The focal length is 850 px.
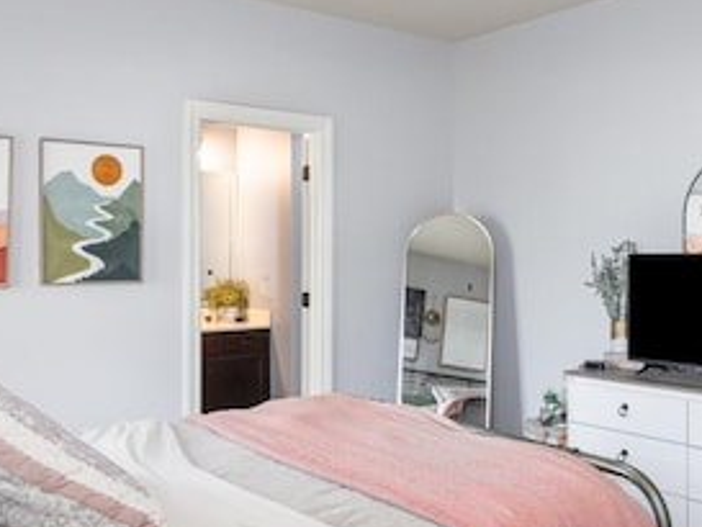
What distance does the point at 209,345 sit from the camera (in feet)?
18.1

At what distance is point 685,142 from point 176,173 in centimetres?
247

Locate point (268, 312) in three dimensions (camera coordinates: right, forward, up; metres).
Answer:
(-0.56, 6.02, -0.34)

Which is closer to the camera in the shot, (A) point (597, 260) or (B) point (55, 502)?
(B) point (55, 502)

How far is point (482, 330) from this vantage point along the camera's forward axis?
4.85 meters

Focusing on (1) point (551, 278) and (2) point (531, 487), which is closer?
(2) point (531, 487)

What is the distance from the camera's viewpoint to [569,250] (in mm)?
4508

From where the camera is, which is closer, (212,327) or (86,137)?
(86,137)

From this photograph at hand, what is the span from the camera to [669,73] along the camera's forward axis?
3.97 metres

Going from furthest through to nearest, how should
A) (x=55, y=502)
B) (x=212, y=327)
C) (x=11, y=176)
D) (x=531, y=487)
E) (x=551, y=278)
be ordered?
1. (x=212, y=327)
2. (x=551, y=278)
3. (x=11, y=176)
4. (x=531, y=487)
5. (x=55, y=502)

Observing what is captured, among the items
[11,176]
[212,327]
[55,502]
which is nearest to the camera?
[55,502]

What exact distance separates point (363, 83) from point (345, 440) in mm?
2948

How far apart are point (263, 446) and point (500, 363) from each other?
2.78 meters

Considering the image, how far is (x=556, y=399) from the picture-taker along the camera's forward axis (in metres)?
4.33

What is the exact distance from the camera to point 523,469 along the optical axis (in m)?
2.02

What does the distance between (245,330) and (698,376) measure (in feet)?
10.2

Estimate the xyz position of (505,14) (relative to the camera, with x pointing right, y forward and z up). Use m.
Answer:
(0.86, 4.61, 1.38)

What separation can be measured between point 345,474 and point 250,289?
4.19 m

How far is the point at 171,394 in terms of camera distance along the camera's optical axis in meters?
4.24

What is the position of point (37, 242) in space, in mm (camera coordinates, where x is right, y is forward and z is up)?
(-1370, 3907, 92)

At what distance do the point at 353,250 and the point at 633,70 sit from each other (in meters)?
1.81

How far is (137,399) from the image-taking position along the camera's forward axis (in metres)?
4.16

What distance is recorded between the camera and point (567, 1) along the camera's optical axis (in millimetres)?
4348
